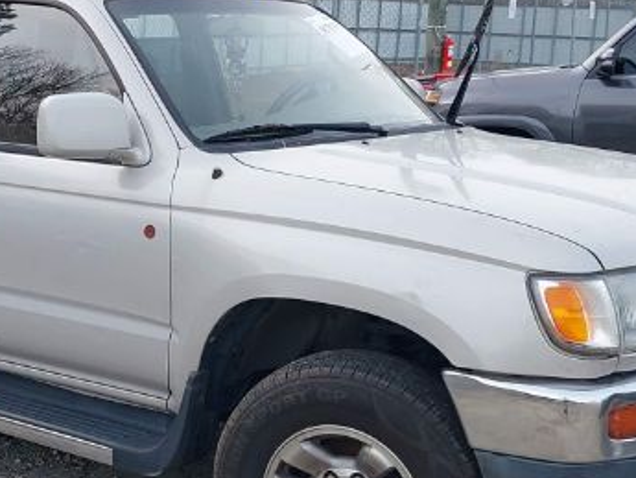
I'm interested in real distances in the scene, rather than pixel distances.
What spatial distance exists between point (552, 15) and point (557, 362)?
2956cm

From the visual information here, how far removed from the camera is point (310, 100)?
14.9 feet

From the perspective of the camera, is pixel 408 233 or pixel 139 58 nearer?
pixel 408 233

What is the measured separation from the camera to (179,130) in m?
4.00

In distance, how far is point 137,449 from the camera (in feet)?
12.9

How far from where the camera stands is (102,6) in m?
4.29

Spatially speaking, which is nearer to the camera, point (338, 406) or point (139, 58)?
point (338, 406)

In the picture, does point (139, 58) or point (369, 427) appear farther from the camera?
point (139, 58)

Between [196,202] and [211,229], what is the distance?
0.11 metres

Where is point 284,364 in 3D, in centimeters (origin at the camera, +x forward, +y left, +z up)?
(395, 10, -39)

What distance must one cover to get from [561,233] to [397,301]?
46 cm

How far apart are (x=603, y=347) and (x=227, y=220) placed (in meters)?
1.13

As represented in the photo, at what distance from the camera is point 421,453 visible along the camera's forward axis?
342cm

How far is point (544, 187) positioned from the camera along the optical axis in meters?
3.82

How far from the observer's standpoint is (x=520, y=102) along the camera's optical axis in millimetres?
9431

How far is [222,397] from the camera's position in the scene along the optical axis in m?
4.02

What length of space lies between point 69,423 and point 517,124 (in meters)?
5.85

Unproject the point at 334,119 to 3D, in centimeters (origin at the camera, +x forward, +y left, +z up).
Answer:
(452, -5, 42)

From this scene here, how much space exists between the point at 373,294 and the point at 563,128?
6085mm

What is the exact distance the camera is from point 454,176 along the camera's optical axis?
12.7ft

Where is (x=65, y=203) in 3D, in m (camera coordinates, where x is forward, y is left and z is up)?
(4.11, 0.82, 0.12)
